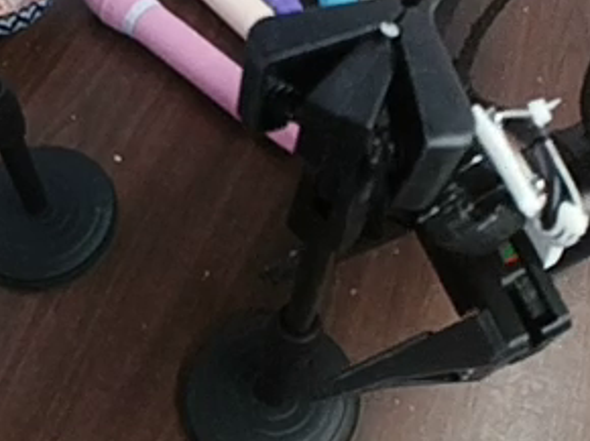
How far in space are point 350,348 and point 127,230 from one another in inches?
6.76

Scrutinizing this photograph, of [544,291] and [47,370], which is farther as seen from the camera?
[47,370]

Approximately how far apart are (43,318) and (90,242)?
59 mm

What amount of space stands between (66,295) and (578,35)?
514 millimetres

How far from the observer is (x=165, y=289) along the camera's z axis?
0.45m

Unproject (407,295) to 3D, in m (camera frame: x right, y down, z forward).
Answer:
(0.077, 0.051, 0.462)

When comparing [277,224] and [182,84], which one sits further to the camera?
[182,84]

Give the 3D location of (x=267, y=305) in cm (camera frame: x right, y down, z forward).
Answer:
(-1.8, 5.6, 44.8)

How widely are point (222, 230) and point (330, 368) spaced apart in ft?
0.41

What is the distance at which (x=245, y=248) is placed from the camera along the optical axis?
46.5 cm

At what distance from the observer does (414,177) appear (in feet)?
0.47

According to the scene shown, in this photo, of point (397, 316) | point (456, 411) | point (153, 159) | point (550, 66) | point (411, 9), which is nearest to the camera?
point (411, 9)

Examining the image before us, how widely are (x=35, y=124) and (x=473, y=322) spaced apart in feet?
1.24

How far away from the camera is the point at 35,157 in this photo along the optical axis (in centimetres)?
46.3

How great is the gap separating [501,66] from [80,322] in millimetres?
407

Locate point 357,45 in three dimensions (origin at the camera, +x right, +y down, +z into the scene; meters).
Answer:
(0.014, -0.037, 0.143)

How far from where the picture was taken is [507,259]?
9.81 inches

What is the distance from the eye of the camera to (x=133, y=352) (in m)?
0.42

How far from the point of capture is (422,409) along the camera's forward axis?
1.396 ft

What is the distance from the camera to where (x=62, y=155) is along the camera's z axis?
0.47m

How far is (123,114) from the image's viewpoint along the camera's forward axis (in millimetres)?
507

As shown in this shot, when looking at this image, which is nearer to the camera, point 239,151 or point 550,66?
point 239,151

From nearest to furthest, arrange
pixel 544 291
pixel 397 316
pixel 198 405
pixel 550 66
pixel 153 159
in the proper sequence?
pixel 544 291, pixel 198 405, pixel 397 316, pixel 153 159, pixel 550 66
